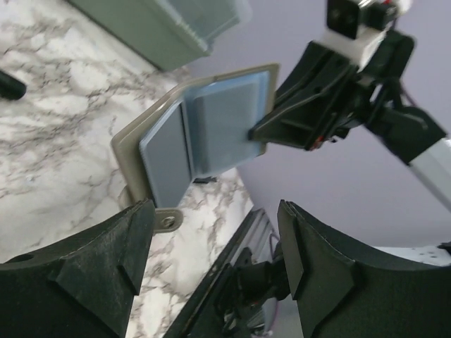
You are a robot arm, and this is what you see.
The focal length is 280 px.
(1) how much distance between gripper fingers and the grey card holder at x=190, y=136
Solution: ~9.8cm
